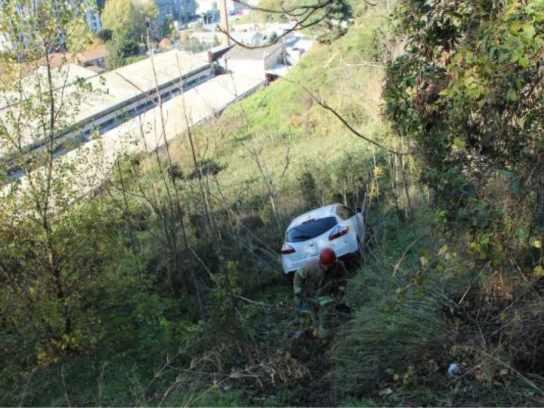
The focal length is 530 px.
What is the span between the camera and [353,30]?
34.5 m

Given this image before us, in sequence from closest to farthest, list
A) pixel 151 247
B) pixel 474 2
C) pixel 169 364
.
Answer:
pixel 474 2
pixel 169 364
pixel 151 247

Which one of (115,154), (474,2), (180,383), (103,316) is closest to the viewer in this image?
(474,2)

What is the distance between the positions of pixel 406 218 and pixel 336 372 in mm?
6856

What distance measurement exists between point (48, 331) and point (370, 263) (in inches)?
198

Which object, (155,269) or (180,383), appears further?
(155,269)

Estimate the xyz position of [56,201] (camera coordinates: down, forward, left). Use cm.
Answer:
(-4, 858, 350)

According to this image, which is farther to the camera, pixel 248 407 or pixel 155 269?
pixel 155 269

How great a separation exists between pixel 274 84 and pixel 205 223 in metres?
30.5

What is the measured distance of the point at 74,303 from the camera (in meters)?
8.28

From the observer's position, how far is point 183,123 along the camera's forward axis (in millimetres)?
27783

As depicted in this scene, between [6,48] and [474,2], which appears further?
[6,48]

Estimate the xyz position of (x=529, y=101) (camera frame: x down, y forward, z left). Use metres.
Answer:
(-0.91, 4.65, -2.29)

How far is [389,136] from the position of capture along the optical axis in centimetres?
1159

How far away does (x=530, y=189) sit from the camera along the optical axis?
448 cm

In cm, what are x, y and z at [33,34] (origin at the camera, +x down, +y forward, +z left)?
(-270, 841, 379)

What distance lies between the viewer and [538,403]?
12.2ft

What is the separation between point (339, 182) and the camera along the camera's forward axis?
49.5ft

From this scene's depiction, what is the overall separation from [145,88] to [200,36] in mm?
42050

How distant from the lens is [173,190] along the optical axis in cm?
1824

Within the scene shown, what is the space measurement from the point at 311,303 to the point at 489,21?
12.6 feet

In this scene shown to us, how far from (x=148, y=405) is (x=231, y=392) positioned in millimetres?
855

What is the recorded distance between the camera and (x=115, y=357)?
8127 millimetres
